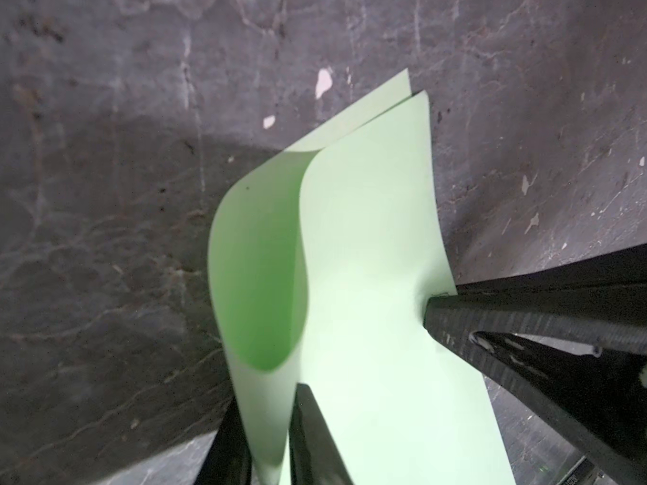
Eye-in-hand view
**Camera-to-pixel (329, 285) range?
[A] 53 mm
[B] 181 mm
[C] 98 mm**
C

**Tell me how far into the scene pixel (369, 218) sits, measured from the camera.
[A] 174 mm
[B] 99 mm
[C] 56 mm
[D] 305 mm**
B

**Is the separation between pixel (187, 311) and the camera under 30 mm?
[A] No
[B] Yes**
A

**Measure pixel (187, 311) to pixel (310, 475), straight line.
[A] 42 mm
[B] 21 mm**
A

**How far into the scene is pixel (310, 475), counting from the camera?
[A] 68 mm
[B] 42 mm
[C] 110 mm
[D] 26 mm**
A

**Please tell me whether pixel (324, 78) or pixel (398, 170) is farther from the camera.
[A] pixel (324, 78)
[B] pixel (398, 170)**
B

**Depth of pixel (366, 287) from the viewer?
[A] 224 mm
[B] 52 mm
[C] 465 mm
[D] 108 mm**
D

